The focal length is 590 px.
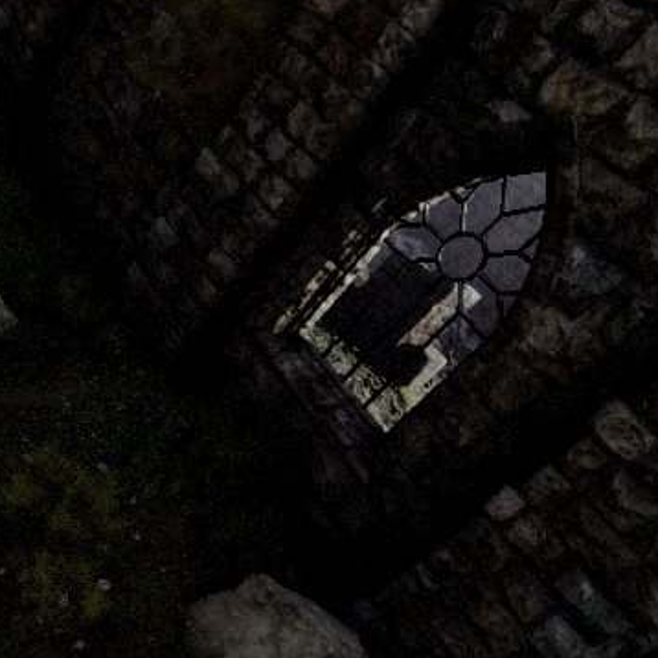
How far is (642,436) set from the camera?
4.24 metres

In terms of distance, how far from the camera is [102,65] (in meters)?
8.14

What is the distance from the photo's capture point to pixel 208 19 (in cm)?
715

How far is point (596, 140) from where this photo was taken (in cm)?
490

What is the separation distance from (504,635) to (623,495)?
1.40 meters

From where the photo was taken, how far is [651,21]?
4800 mm

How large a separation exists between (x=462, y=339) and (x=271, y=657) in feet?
45.3

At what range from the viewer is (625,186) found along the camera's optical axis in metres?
4.77

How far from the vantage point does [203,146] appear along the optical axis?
705cm

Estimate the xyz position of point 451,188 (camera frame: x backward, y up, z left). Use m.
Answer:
(-5.77, 1.28, -1.08)

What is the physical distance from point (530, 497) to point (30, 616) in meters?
3.66

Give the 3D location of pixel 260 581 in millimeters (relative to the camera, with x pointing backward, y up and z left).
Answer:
(-4469, -1997, 565)

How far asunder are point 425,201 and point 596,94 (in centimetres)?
157

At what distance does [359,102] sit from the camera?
563cm

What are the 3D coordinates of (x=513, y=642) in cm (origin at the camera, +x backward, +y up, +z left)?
(-452, -238, -136)

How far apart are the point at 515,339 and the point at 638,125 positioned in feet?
5.77

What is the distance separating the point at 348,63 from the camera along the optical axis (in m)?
5.71
